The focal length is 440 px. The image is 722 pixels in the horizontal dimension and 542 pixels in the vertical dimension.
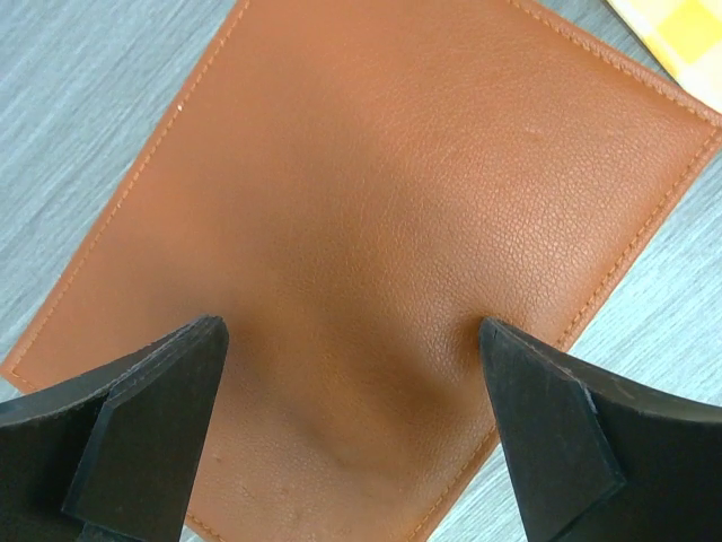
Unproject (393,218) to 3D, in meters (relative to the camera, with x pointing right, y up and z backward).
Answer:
(0.011, 0.019, -0.155)

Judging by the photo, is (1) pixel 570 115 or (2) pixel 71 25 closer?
(1) pixel 570 115

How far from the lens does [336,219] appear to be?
157mm

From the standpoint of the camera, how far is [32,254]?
26.6cm

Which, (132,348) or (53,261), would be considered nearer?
(132,348)

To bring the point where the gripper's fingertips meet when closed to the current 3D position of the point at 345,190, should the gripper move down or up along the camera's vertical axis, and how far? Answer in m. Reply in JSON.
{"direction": "up", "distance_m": 0.048}

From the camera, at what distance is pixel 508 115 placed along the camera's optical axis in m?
0.150

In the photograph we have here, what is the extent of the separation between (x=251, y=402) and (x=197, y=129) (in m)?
0.102

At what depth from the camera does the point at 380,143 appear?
155 millimetres

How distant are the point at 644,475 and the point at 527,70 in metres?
0.131

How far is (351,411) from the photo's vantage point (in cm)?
15.6

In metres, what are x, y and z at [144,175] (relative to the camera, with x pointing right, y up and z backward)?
(-0.082, 0.037, -0.167)

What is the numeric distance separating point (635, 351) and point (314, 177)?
18.9 cm

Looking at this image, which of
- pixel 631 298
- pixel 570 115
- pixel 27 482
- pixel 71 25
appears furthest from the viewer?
pixel 71 25

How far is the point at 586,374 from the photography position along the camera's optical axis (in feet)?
0.308

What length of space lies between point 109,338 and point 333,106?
0.120 metres

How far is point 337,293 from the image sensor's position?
0.157 metres

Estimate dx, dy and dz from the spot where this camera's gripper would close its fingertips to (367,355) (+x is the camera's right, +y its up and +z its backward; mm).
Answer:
(5, -10, -6)

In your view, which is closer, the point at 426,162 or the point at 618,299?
the point at 426,162

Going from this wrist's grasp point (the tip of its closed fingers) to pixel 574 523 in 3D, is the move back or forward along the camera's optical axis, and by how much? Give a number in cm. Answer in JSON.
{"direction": "back", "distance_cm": 6.2}

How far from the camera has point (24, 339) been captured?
0.564ft

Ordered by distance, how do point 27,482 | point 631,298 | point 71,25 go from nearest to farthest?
point 27,482 → point 631,298 → point 71,25

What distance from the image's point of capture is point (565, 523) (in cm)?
9.1

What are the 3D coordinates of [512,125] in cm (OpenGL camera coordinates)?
(5.1, 5.0, -15.0)

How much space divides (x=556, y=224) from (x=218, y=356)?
120 millimetres

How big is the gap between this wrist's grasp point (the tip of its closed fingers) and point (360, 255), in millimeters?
25
